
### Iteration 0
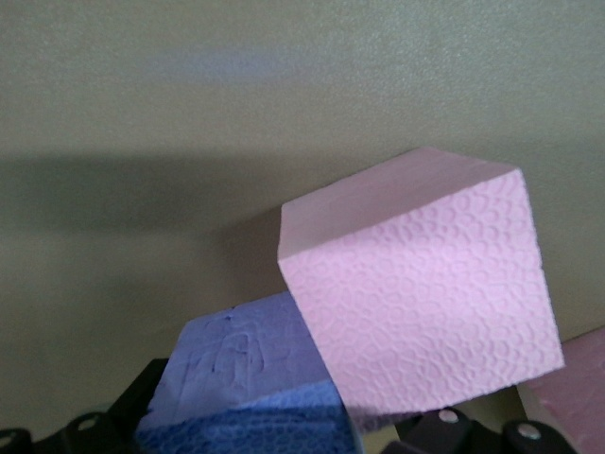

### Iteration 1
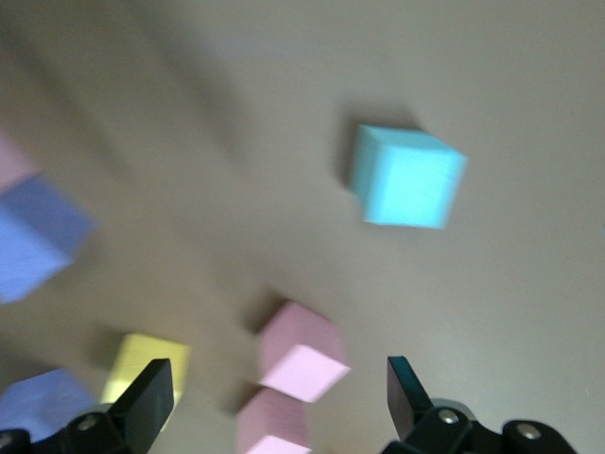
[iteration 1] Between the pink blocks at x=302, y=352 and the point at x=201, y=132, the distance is 20.7 cm.
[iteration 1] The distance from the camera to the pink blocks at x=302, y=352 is 33.0 cm.

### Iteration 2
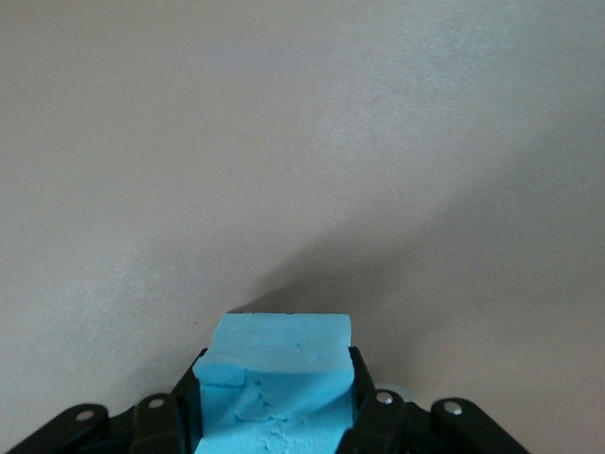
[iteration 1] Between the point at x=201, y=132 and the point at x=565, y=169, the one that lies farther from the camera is the point at x=565, y=169.
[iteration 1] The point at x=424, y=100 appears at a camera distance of 30.1 cm.

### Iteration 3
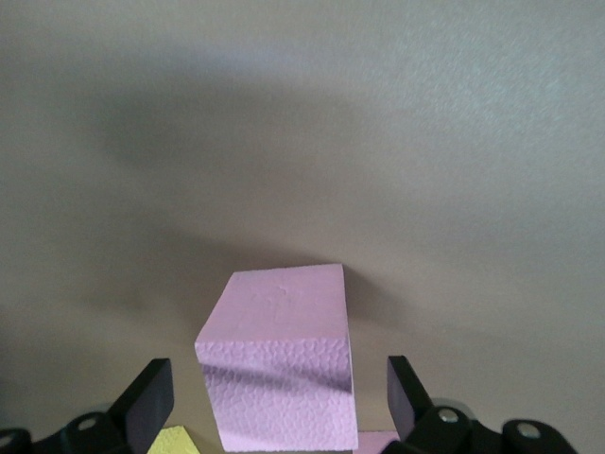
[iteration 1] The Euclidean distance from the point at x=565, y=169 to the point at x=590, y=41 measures 11.2 cm.
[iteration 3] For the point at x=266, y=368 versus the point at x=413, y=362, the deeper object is the point at x=413, y=362.
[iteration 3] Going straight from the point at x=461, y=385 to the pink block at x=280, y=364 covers 13.4 cm.
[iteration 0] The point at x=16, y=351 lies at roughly 15.8 cm from the camera.
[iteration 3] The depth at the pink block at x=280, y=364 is 13.6 cm.
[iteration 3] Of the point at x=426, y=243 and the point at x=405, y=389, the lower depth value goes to the point at x=405, y=389.
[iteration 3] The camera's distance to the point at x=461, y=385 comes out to 21.3 cm.
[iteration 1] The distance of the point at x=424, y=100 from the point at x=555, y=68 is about 11.3 cm.
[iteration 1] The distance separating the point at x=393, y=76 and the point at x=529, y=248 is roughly 24.6 cm.
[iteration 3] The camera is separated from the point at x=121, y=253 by 20.0 cm.
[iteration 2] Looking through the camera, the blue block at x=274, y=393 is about 12.4 cm away.
